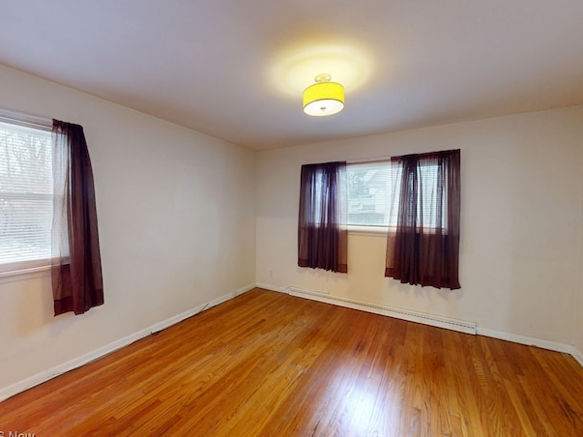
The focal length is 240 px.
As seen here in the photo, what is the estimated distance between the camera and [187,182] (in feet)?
9.89

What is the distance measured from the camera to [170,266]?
9.34ft

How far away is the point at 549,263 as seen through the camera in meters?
2.50

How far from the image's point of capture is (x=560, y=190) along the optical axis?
8.02 ft

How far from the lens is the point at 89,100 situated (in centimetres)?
209

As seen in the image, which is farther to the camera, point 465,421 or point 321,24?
point 465,421

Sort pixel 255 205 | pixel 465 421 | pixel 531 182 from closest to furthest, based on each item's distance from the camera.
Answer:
1. pixel 465 421
2. pixel 531 182
3. pixel 255 205

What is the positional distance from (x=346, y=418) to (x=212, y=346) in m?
1.41

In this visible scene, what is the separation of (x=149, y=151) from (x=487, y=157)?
3.72 metres

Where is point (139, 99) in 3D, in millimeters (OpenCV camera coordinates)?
(-1423, -1114, 2184)

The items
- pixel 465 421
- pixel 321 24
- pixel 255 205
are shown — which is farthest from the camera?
pixel 255 205

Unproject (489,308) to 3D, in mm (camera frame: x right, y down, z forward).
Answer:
(2182, 999, 2737)

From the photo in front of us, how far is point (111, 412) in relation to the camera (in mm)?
1595

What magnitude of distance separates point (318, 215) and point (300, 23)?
8.36 feet

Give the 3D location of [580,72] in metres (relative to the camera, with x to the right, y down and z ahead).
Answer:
(2.07, -1.05, 1.79)

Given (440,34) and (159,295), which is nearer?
(440,34)

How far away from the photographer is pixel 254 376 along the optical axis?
1998 millimetres

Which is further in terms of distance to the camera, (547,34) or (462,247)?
(462,247)

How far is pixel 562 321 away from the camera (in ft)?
8.12

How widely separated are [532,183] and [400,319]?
2062mm

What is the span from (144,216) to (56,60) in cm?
144

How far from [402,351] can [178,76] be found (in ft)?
10.4

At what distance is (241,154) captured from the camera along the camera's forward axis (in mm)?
3893
